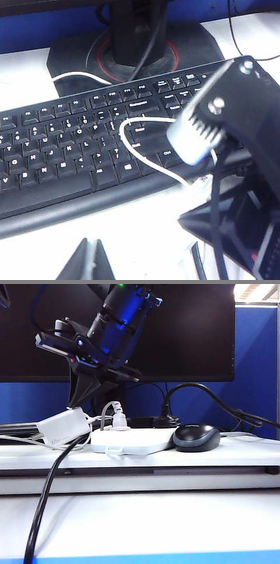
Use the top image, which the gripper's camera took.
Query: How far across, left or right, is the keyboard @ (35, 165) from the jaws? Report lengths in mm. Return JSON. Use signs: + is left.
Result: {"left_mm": 80}
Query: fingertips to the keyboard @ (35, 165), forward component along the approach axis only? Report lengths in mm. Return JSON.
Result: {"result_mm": 186}
